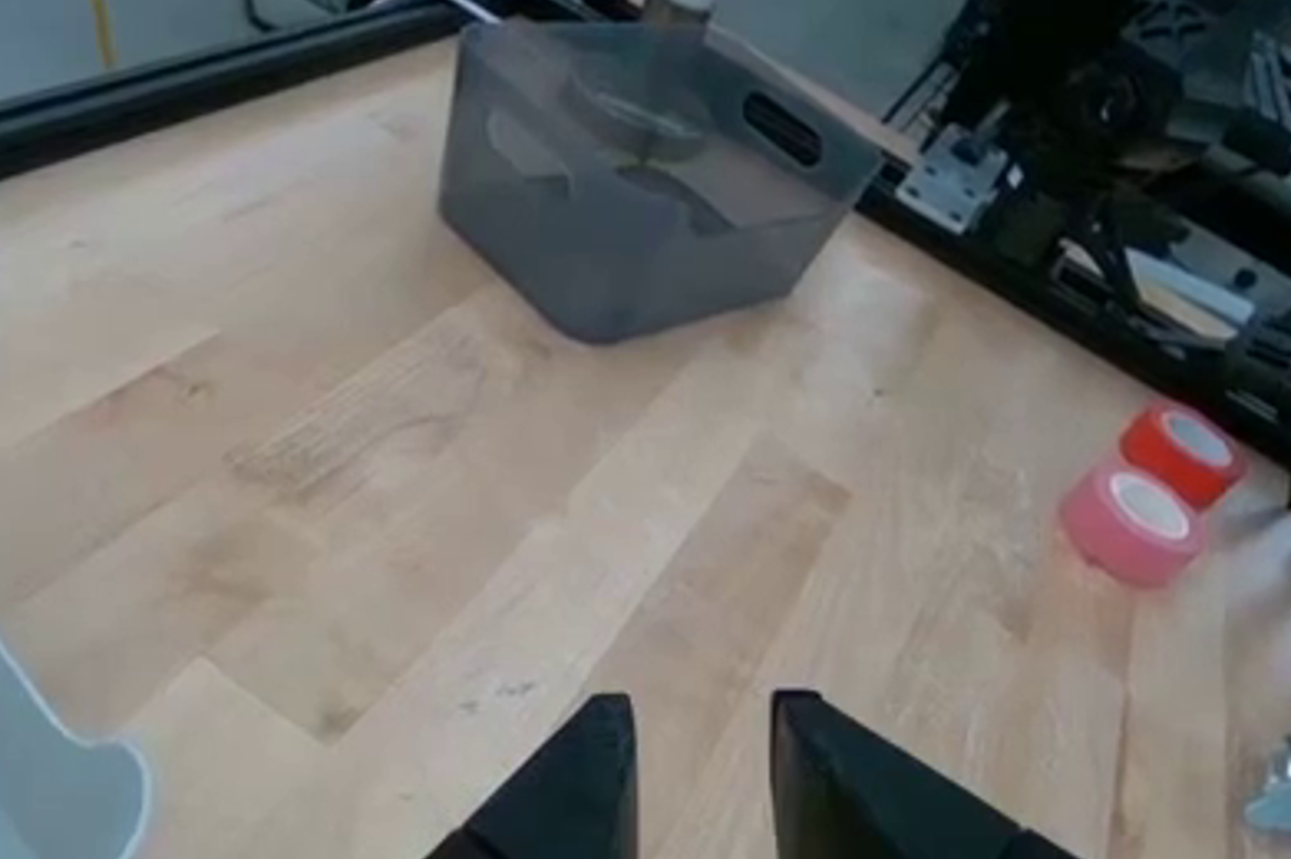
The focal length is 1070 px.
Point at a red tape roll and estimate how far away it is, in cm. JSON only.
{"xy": [1173, 447], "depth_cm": 56.2}
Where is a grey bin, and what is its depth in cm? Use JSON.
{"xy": [572, 186], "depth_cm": 43.7}
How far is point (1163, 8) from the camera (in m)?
0.60
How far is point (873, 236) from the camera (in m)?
0.67
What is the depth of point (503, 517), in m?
0.39
